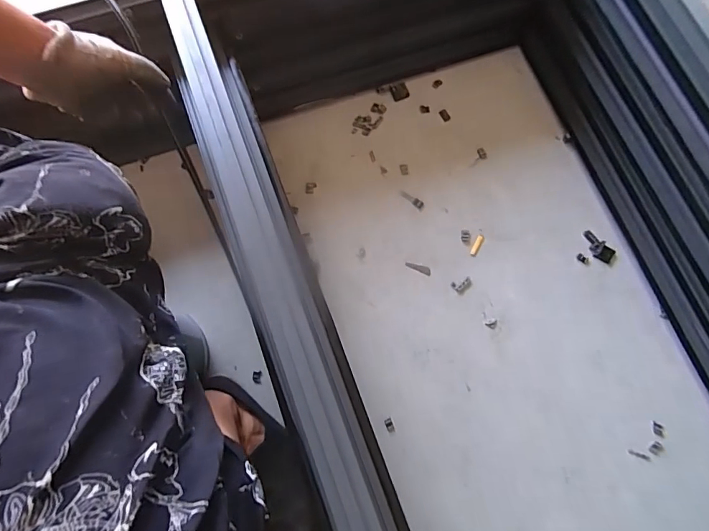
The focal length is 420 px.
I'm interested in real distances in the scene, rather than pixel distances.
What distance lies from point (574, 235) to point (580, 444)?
1.051 ft

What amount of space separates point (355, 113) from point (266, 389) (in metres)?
0.476

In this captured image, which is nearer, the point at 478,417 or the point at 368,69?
the point at 478,417

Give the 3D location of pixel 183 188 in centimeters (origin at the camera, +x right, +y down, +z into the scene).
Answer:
(-28.9, -13.0, 70.2)

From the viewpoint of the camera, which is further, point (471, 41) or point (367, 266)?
point (471, 41)

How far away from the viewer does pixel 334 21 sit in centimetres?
61.9

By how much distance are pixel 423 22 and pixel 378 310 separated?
1.527 feet

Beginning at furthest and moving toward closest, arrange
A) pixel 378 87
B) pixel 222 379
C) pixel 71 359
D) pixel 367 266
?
1. pixel 378 87
2. pixel 367 266
3. pixel 222 379
4. pixel 71 359

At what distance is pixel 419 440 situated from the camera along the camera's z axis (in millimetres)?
604

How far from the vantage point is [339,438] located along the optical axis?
45.1cm

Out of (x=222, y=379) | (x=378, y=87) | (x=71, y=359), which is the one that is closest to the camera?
(x=71, y=359)

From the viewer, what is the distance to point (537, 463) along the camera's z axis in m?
0.604

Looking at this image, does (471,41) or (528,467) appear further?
(471,41)

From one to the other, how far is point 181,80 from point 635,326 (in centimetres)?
74.7

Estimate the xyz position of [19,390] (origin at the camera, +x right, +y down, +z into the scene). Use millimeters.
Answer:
(-160, 60, 198)

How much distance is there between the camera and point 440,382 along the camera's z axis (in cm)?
62.0

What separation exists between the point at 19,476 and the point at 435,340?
1.749 ft

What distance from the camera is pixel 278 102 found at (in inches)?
27.17

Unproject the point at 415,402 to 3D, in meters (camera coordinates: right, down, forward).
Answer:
(0.090, 0.201, 0.612)

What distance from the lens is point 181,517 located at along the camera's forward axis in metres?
0.209

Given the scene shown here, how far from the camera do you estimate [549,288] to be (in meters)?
0.661

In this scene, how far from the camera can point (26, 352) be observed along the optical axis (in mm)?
215

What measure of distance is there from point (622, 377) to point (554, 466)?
0.547 ft
